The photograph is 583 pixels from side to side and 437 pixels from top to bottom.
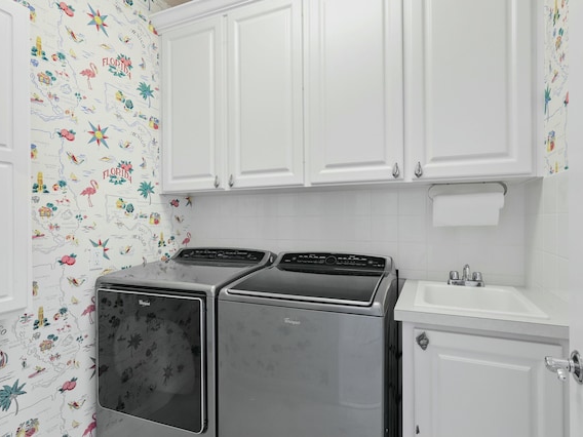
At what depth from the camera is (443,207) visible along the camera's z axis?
1.41 metres

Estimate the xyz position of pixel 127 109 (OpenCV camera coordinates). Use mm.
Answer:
(-911, -611, 1746)

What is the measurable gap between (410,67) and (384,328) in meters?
1.10

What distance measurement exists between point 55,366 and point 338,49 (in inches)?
77.4

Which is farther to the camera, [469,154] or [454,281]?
[454,281]

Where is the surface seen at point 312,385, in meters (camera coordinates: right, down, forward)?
(0.08, 0.64, 1.16)

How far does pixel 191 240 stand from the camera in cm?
222

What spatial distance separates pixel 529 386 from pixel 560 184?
0.70m

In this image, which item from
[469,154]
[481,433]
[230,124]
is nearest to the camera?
[481,433]

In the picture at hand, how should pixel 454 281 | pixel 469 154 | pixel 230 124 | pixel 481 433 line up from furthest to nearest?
1. pixel 230 124
2. pixel 454 281
3. pixel 469 154
4. pixel 481 433

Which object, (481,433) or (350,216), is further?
(350,216)

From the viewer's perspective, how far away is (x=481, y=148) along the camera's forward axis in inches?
47.7

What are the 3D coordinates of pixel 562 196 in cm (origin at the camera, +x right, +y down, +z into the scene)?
(96, -8, 103)

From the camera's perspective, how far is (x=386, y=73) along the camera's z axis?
1353 mm

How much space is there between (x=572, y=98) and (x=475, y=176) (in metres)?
0.56

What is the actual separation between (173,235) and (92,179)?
63 centimetres

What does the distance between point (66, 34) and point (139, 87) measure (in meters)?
0.40

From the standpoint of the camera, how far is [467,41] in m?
1.22

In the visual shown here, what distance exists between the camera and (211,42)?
5.74 ft

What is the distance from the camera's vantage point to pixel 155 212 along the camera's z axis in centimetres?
193

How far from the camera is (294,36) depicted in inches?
60.8

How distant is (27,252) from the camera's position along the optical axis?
1.16 metres

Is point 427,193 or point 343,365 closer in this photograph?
point 343,365
